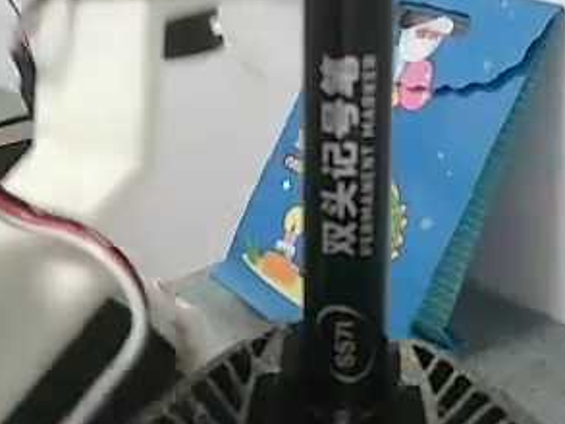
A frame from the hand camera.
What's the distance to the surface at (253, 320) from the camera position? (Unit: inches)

25.3 inches.

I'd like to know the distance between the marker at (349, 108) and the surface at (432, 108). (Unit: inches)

17.9 inches.

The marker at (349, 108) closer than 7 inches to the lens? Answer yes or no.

Yes.

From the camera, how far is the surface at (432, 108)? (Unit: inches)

21.8 inches.

